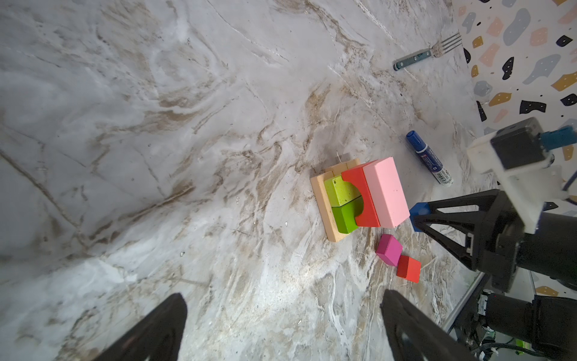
What's the spatial distance between the fork at (443, 47) and the red block at (409, 266)? In inches, please. A rough figure will do. Spell it out.
Answer:
seventeen inches
